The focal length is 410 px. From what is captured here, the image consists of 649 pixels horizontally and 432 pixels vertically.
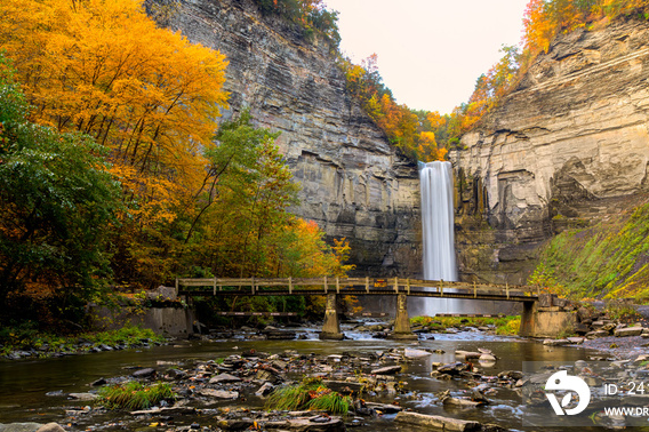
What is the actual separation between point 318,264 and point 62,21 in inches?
971

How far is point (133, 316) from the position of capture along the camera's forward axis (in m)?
16.4

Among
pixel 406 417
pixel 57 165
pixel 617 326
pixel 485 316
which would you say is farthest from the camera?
pixel 485 316

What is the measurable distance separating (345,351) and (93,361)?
291 inches

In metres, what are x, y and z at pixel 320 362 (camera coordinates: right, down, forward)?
(-0.09, 3.72, 10.26)

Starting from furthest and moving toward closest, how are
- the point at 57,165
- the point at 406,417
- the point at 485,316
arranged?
the point at 485,316 > the point at 57,165 > the point at 406,417

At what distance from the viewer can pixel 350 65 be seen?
61.8 metres

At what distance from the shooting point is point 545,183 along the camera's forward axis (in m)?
46.7

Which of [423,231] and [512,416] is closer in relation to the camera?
[512,416]

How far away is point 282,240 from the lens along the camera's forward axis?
2702 centimetres

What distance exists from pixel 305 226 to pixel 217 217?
53.9 feet

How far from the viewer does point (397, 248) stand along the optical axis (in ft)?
186

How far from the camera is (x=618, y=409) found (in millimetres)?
5173

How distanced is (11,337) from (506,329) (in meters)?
24.2

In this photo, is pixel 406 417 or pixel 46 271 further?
pixel 46 271

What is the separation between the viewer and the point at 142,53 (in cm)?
1759

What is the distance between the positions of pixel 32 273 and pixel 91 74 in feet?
28.2

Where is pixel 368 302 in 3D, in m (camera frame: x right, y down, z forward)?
(6.12, 11.88, 55.62)

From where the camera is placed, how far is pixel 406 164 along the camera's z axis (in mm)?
58564

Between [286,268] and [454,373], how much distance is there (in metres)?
21.6

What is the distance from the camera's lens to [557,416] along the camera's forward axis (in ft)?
17.0

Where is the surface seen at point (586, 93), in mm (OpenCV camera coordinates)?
(28590, -13349, 43625)

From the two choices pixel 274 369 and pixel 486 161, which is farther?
pixel 486 161
